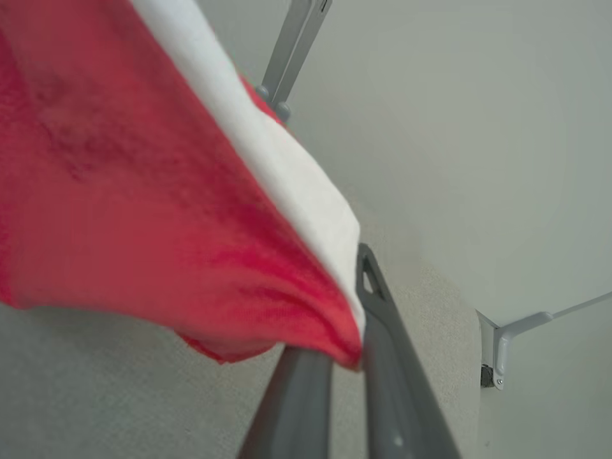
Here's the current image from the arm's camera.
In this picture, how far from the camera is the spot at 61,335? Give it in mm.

262 millimetres

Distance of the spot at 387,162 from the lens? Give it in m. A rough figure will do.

0.78 metres

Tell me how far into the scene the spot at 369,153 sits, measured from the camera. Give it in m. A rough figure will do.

0.78 metres

